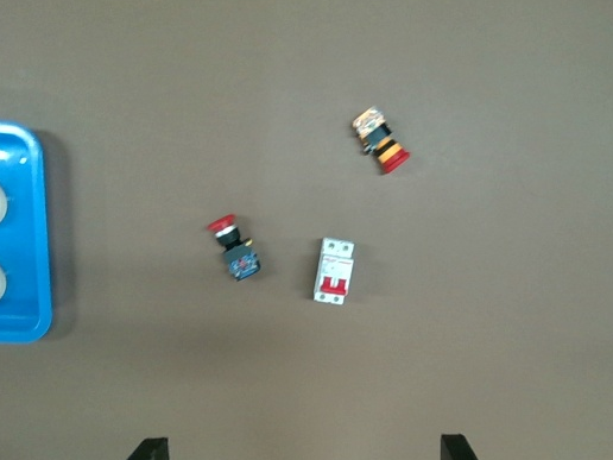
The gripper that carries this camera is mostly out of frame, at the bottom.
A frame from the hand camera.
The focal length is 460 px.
> Determine whether the gripper is lined up with the white breaker to a tolerance of 2 centimeters.
no
> Suppose you drive the end effector forward by 62 centimeters. Would you still come up short of the white breaker?
no
